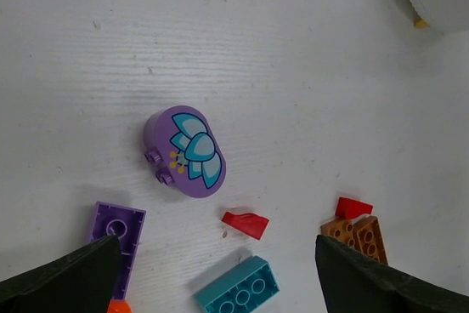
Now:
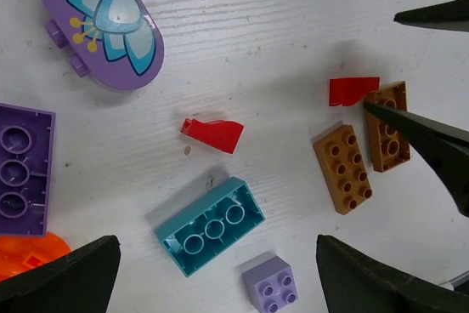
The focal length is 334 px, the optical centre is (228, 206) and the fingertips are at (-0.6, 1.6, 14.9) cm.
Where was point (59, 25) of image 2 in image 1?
[161, 155]
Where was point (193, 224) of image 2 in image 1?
[227, 293]
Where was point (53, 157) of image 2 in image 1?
[138, 242]
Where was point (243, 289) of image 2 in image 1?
out of view
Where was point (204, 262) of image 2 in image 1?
out of view
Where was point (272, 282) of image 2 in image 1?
out of view
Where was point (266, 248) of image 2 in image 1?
[274, 312]
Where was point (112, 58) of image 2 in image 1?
[192, 177]
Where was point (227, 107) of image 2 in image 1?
[256, 204]
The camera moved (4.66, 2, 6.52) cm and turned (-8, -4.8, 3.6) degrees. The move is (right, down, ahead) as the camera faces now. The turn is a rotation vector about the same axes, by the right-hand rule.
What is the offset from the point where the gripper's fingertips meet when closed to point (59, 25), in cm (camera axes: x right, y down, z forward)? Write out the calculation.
In image 1: (161, 155)
Lens distortion: small
Corrected for the turn = (161, 155) rotated by (8, 4.8, -3.6) degrees = (184, 111)
Disparity in x = 184 - 59 = 125 px
Pixels from centre = 184 - 228 = -44 px
Depth = (focal length * move right - pixels from centre * move ahead) / disparity = (334 * 4.66 - (-44) * 6.52) / 125 = (1556.44 - (-286.88)) / 125 = 1843.32 / 125 = 14.7 cm
Right of the camera = (x - centre x) * depth / focal length = (59 - 228) * 14.7 / 334 = -7.4 cm
Down from the camera = (y - centre y) * depth / focal length = (25 - 206) * 14.7 / 334 = -8.0 cm
From the fingertips = (right, down, depth) - fingertips = (-7.4, -8.0, 14.7) - (-0.6, 1.6, 14.9) = (-6.8, -9.6, -0.2) cm
Would closing now pinch that exact spot? no
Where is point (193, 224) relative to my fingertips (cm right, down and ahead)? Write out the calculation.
In image 1: (227, 293)
Lens distortion: small
Corrected for the turn = (227, 293) rotated by (8, 4.8, -3.6) degrees = (259, 244)
Disparity in x = 259 - 193 = 66 px
Pixels from centre = 259 - 228 = 31 px
Depth = (focal length * move right - pixels from centre * move ahead) / disparity = (334 * 4.66 - 31 * 6.52) / 66 = (1556.44 - 202.12) / 66 = 1354.32 / 66 = 20.5 cm
Right of the camera = (x - centre x) * depth / focal length = (193 - 228) * 20.5 / 334 = -2.1 cm
Down from the camera = (y - centre y) * depth / focal length = (224 - 206) * 20.5 / 334 = 1.1 cm
From the fingertips = (right, down, depth) - fingertips = (-2.1, 1.1, 20.5) - (-0.6, 1.6, 14.9) = (-1.5, -0.5, 5.6) cm
Would closing now pinch that exact spot? no
